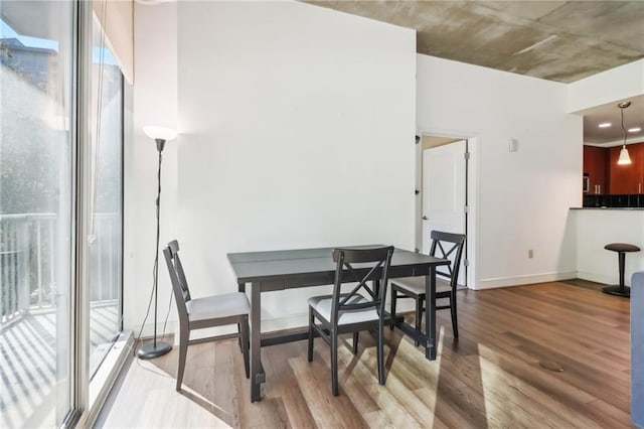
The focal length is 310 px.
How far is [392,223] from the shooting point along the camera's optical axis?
337 centimetres

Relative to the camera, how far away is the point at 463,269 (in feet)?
14.7

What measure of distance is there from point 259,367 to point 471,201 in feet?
11.9

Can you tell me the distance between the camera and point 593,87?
15.0 feet

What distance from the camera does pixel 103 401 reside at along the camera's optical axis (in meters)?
1.85

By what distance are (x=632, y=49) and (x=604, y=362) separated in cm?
382

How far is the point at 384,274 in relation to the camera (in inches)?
81.3

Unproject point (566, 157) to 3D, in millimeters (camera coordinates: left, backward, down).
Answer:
(-3821, -4883, -890)

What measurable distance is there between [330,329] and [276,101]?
6.84 feet

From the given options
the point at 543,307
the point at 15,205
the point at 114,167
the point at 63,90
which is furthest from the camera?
the point at 543,307

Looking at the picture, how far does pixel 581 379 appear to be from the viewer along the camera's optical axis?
6.97ft

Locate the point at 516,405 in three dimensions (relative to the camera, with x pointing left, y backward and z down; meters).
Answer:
(-1.15, -1.85, 1.13)

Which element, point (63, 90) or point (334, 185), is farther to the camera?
point (334, 185)

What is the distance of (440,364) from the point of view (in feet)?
7.61

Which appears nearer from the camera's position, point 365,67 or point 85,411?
point 85,411

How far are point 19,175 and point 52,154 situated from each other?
27 cm

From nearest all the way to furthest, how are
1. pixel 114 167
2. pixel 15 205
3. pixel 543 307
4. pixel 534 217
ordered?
pixel 15 205 → pixel 114 167 → pixel 543 307 → pixel 534 217

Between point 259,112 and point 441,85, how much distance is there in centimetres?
256

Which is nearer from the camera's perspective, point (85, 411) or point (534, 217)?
point (85, 411)

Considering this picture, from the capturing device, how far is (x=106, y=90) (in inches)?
86.8

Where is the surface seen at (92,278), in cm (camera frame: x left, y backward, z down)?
(151, -205, 42)

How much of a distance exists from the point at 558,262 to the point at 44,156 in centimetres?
609

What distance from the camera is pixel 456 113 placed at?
416cm
